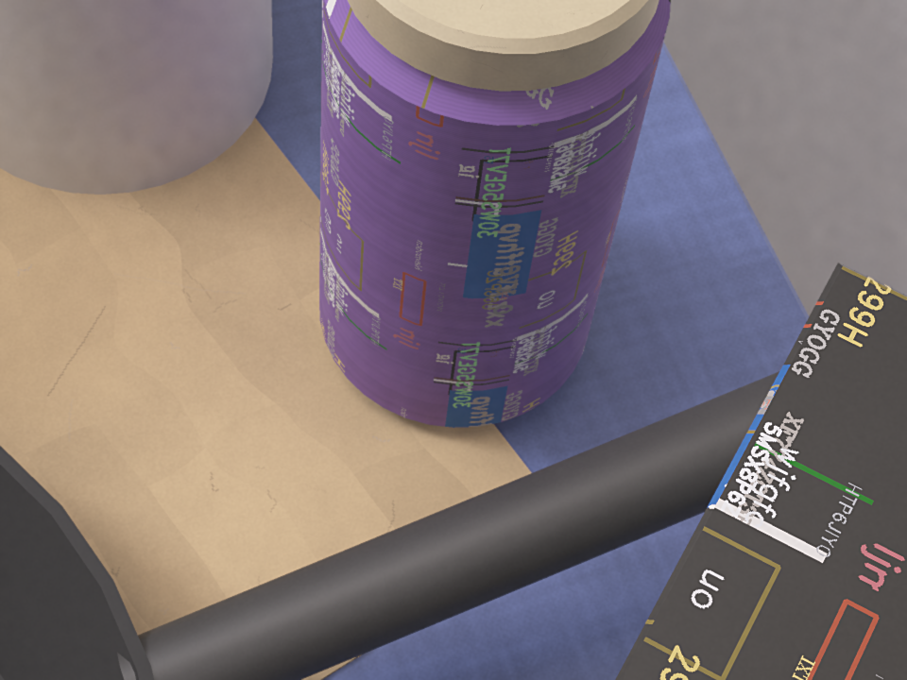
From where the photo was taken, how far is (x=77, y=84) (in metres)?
0.459

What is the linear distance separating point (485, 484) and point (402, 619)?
0.077 metres

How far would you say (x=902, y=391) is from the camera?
0.236 meters

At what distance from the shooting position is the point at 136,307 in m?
0.483

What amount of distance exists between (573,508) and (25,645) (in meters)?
0.127

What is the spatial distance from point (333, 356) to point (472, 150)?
118 millimetres

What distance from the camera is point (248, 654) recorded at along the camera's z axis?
0.389 meters

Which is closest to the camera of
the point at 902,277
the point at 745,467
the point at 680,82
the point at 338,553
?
the point at 745,467

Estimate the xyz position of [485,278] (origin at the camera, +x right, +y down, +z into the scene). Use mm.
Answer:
(7, -13, 405)

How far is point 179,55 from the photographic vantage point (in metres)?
0.461

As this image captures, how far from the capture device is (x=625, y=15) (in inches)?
13.72

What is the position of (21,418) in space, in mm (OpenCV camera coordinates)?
(-107, 20, 465)

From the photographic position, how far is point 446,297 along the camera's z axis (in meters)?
0.412

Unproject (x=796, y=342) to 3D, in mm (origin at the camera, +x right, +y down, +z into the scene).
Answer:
(44, 0, 239)

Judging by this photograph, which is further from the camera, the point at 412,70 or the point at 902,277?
the point at 902,277

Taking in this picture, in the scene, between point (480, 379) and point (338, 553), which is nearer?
point (338, 553)

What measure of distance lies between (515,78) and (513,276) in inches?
2.60

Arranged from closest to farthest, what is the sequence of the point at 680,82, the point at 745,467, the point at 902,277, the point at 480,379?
the point at 745,467, the point at 480,379, the point at 680,82, the point at 902,277

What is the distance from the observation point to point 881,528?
0.742ft

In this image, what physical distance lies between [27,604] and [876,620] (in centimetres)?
24.4

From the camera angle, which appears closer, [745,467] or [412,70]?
[745,467]

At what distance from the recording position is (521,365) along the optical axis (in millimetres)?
444

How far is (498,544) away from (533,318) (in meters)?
0.058
